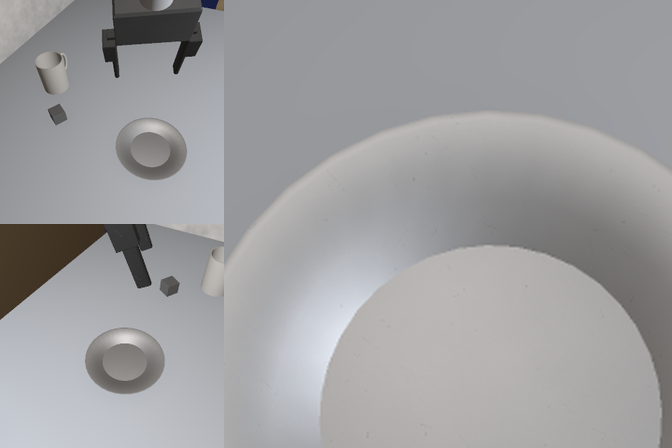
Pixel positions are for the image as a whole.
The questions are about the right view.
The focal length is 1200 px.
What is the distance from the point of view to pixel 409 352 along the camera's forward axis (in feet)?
1.241

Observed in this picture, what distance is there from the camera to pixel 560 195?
37.5 centimetres

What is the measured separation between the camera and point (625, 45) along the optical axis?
38.9cm

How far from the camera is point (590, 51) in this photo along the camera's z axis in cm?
38.9

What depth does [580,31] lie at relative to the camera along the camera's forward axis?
38.9 centimetres

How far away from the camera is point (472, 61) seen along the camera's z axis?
1.269ft
